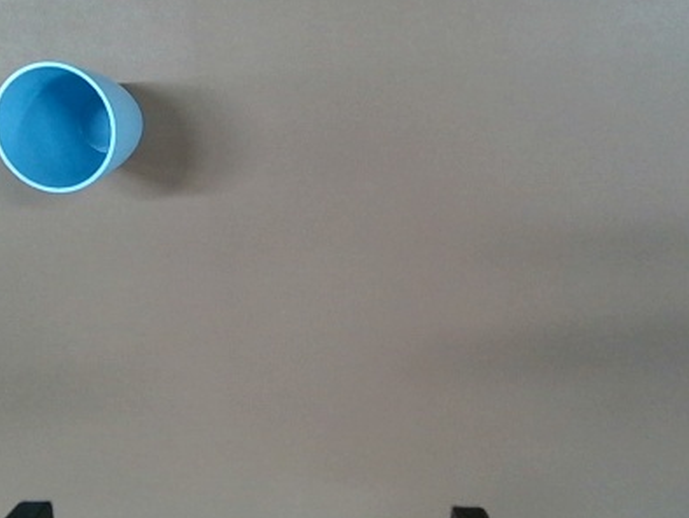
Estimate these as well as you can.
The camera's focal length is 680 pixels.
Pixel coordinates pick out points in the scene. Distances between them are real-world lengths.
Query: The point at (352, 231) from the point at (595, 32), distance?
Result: 22 centimetres.
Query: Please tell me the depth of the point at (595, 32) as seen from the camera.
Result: 49 centimetres.
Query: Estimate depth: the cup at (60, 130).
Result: 49 centimetres.
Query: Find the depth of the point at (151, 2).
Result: 49 centimetres.
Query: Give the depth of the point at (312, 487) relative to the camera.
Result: 57 centimetres.
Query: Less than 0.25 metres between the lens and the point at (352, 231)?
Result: No.
